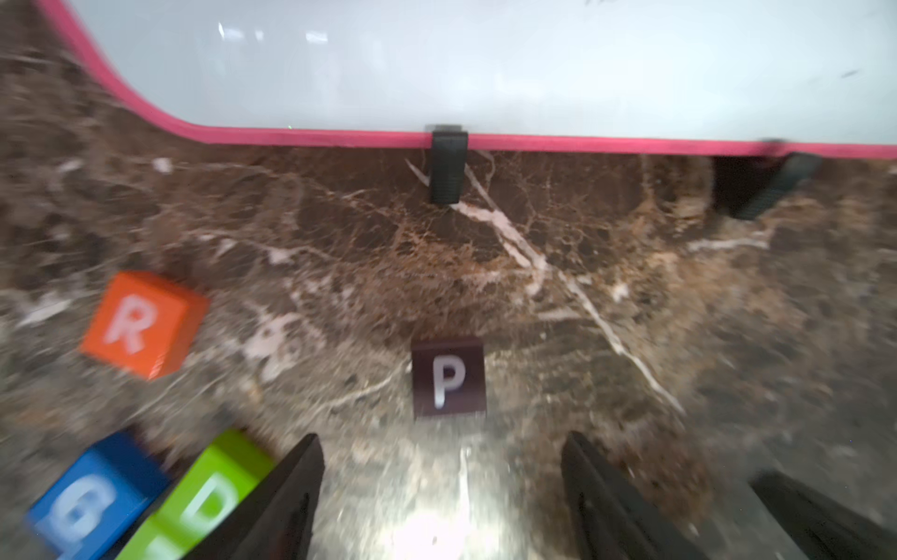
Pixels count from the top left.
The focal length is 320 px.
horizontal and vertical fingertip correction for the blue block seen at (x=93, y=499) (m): 0.128 left, 0.034 down
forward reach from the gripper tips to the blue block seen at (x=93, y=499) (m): 0.005
